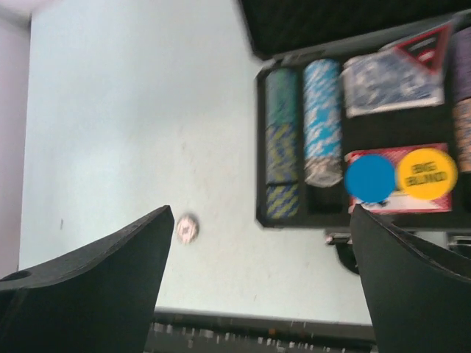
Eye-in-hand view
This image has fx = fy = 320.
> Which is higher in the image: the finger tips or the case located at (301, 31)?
The case located at (301, 31)
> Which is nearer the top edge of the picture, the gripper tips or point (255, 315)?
The gripper tips
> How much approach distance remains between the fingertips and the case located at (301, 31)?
11.9 inches
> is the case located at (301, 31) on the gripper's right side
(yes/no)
Yes
